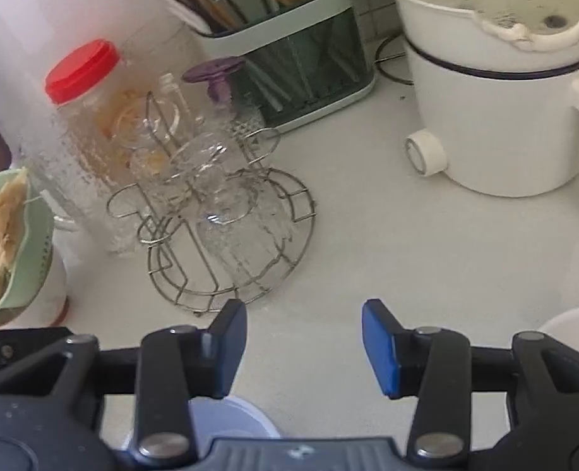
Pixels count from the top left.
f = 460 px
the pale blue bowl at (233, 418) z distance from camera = 11.7 inches.
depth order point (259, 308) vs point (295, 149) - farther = Point (295, 149).
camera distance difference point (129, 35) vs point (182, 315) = 3.1 inches.
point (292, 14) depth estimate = 16.2 inches.
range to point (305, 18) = 16.5 inches.
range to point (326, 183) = 17.7 inches.
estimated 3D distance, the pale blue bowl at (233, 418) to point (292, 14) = 14.0 inches.
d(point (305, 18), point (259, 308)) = 10.8 inches.
